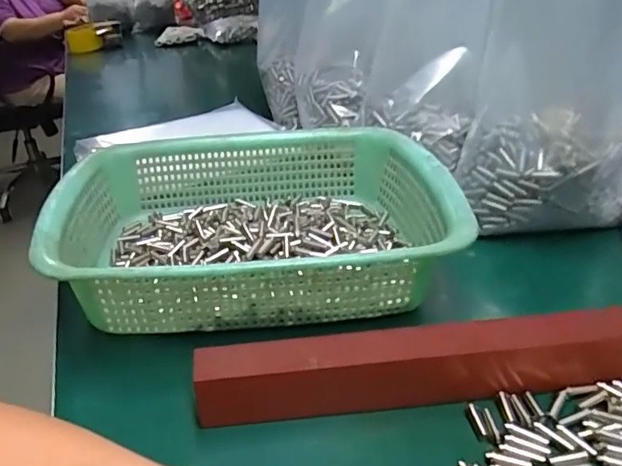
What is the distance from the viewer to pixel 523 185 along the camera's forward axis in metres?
0.450

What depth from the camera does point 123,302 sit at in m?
0.334

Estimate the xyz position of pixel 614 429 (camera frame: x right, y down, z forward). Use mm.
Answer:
(154, 101, 296)

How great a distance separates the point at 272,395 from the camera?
0.975 feet

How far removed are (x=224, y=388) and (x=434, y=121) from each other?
1.139 ft

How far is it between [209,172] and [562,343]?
32.7cm

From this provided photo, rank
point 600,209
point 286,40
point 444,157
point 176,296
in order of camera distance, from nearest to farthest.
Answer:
point 176,296 → point 600,209 → point 444,157 → point 286,40

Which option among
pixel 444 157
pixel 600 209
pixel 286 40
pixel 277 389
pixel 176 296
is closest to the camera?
pixel 277 389

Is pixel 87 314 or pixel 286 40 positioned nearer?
pixel 87 314

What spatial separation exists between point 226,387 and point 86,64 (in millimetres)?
1263

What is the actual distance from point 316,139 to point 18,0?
1.735 meters

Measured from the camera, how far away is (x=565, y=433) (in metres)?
0.301

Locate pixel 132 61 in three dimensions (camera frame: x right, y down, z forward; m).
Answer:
(-0.436, -0.418, 1.253)

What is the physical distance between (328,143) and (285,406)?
278 millimetres

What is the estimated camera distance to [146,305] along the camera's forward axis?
339mm

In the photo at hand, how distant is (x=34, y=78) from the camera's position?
1.949 metres

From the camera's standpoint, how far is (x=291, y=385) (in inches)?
11.63

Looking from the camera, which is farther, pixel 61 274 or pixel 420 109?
pixel 420 109

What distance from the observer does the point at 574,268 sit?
0.491m

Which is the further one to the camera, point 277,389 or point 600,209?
point 600,209

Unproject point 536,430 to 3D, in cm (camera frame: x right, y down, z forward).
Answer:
(11.8, 10.5, 30.1)

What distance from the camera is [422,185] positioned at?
1.476 feet

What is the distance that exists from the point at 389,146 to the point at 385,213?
6.1cm
